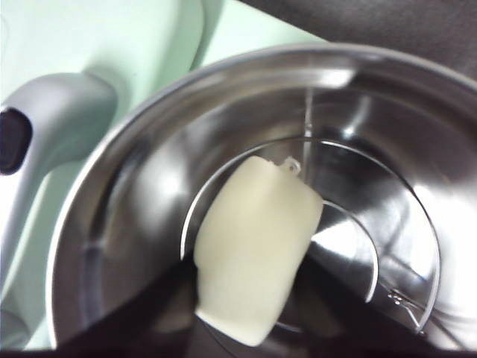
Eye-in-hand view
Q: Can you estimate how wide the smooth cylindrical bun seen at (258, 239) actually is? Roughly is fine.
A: 0.03 m
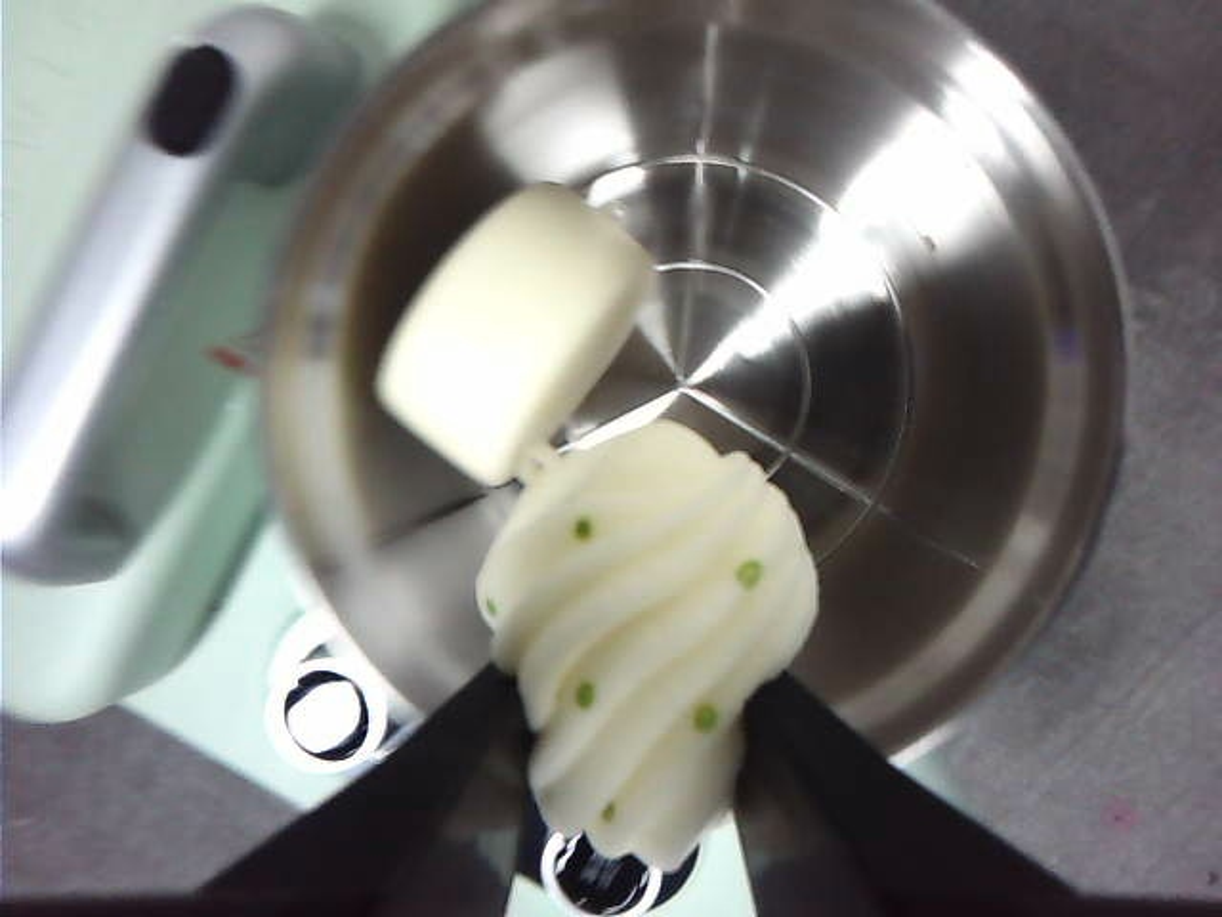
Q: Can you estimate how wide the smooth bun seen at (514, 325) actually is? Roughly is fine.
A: 0.04 m
